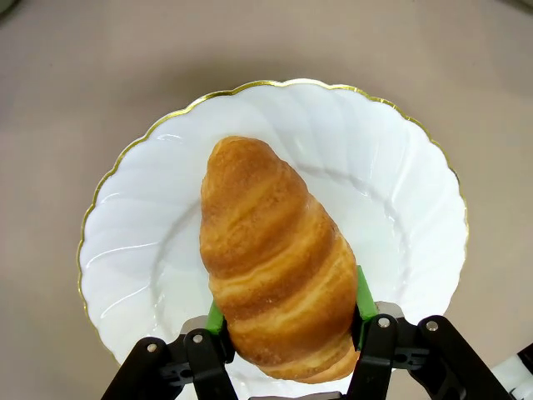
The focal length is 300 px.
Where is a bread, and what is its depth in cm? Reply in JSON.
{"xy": [275, 258], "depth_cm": 10.4}
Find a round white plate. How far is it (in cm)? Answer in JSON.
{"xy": [391, 183], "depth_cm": 14.0}
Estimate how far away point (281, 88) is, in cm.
11.4
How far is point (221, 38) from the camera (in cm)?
11.7
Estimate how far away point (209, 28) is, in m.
0.115
